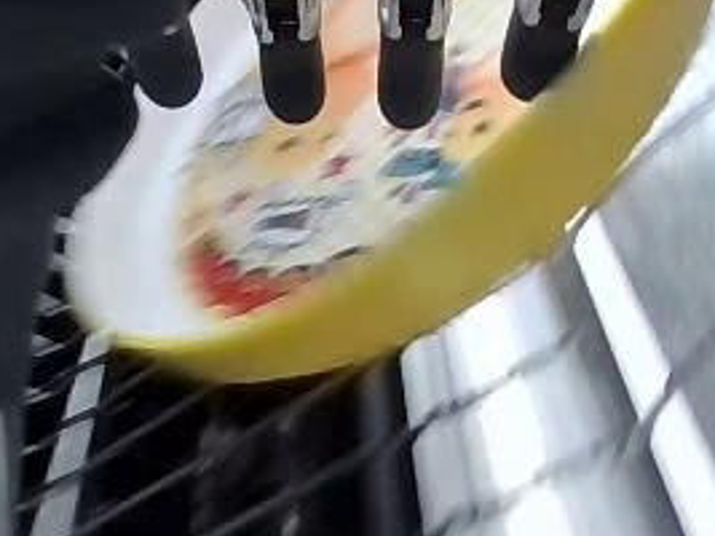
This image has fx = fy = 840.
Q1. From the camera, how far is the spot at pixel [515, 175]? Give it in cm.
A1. 15.2 centimetres

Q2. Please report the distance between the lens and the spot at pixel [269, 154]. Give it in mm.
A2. 245 millimetres

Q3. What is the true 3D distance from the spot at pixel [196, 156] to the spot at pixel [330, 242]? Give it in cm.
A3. 7.6 centimetres

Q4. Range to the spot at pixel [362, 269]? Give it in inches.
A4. 6.1 inches

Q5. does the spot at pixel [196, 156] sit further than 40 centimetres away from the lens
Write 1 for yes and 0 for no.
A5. 0

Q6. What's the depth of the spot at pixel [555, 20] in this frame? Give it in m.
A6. 0.133 metres

